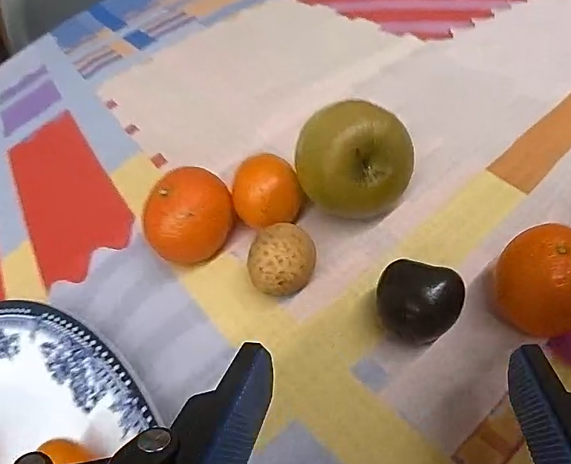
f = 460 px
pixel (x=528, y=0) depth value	12.6 inches
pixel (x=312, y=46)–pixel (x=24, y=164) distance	8.9 inches
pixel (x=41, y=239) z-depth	9.3 inches
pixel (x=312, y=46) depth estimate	12.1 inches
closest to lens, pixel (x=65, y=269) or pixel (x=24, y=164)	pixel (x=65, y=269)
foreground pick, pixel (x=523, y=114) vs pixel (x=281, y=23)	pixel (x=523, y=114)
